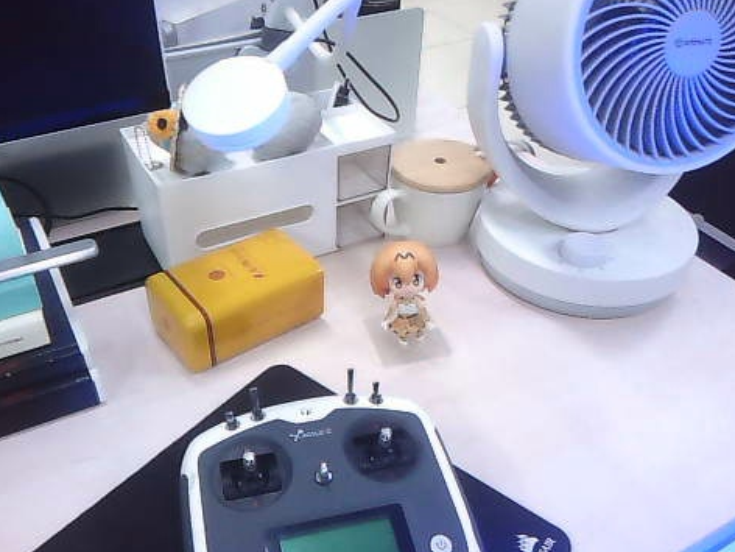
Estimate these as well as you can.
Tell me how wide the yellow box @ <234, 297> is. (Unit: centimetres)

9.2 centimetres

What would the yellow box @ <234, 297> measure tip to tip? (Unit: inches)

6.0 inches

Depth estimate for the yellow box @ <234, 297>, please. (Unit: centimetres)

58.4 centimetres

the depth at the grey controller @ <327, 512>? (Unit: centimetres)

43.1 centimetres

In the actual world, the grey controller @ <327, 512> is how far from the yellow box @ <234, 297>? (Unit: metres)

0.217 metres

